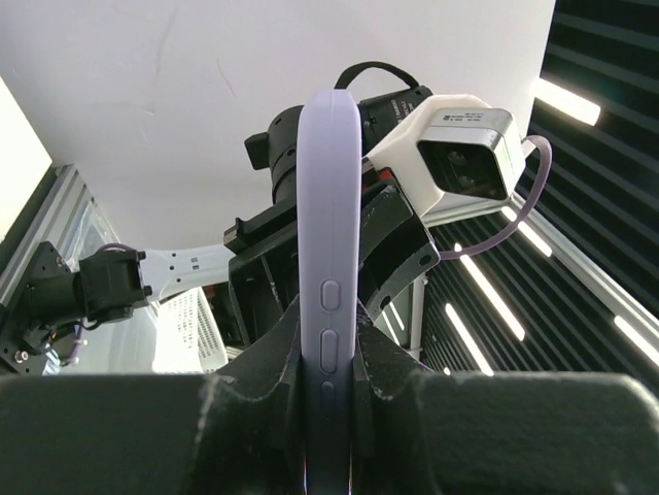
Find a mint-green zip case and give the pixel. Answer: I don't see a mint-green zip case.
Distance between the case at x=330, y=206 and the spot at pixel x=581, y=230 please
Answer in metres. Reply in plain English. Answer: A straight line from the case at x=330, y=206 to the spot at pixel x=581, y=230 would be 2.811 metres long.
